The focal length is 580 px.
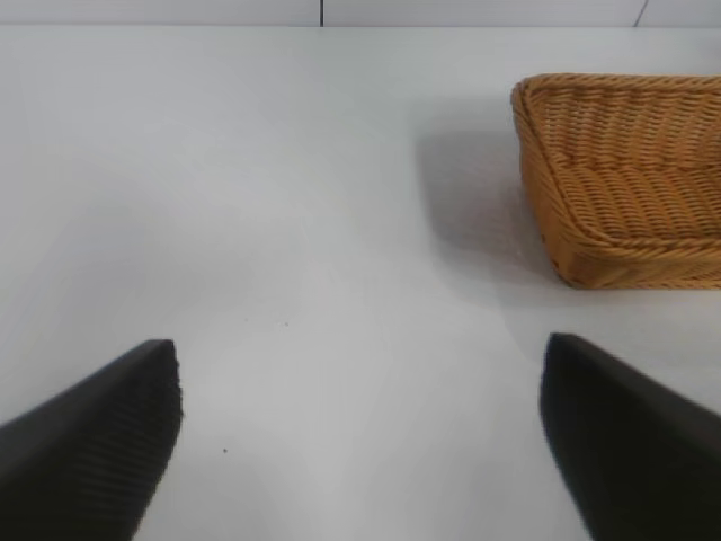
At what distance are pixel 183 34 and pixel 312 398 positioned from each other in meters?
0.453

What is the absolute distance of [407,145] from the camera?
0.549 m

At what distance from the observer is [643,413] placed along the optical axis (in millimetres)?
86

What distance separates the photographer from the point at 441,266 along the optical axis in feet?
1.497

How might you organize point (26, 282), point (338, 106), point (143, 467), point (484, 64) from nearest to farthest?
point (143, 467) → point (26, 282) → point (338, 106) → point (484, 64)

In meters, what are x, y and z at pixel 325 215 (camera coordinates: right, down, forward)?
(-0.036, -0.033, 0.484)

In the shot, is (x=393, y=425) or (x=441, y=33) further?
(x=441, y=33)

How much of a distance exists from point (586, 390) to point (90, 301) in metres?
0.390

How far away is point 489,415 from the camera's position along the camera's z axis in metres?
0.377

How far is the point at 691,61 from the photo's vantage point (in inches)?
26.48

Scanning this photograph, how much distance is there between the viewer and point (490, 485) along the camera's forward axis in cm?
34.8

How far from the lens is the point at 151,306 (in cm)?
41.6

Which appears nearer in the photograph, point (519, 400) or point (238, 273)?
point (519, 400)

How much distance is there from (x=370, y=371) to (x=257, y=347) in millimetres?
79

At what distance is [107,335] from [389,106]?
13.41 inches

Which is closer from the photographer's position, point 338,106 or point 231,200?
point 231,200

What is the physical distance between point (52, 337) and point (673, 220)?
483 mm

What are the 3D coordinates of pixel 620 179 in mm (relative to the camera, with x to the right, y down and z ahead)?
(225, -67, 521)

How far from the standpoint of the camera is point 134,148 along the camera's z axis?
0.522 metres

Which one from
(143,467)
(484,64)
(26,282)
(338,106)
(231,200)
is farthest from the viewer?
(484,64)

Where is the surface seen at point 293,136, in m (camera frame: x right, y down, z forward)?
(-0.070, -0.111, 0.547)

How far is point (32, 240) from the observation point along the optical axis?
0.448m

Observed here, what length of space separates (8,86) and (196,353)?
36.7cm
